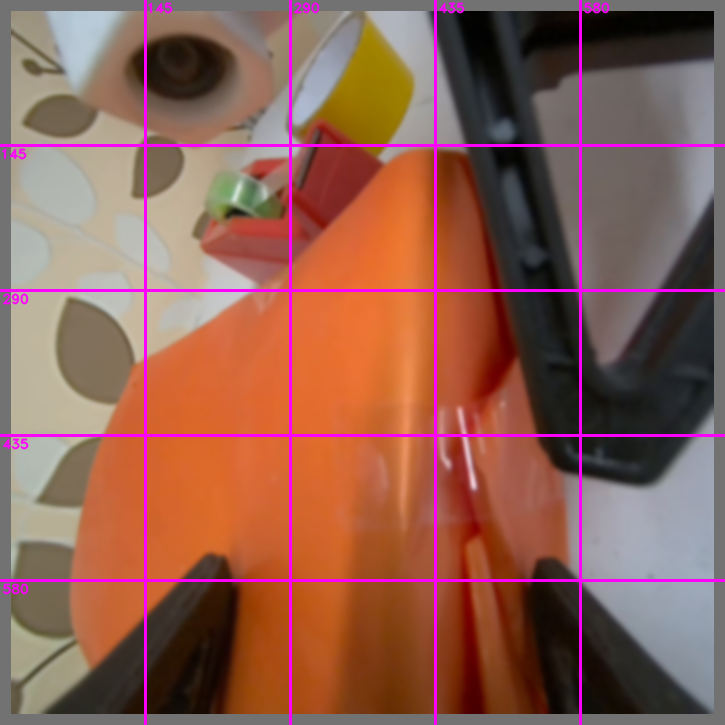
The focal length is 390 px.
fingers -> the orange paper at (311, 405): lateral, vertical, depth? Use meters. left 0.017 metres, up 0.037 metres, forward 0.019 metres
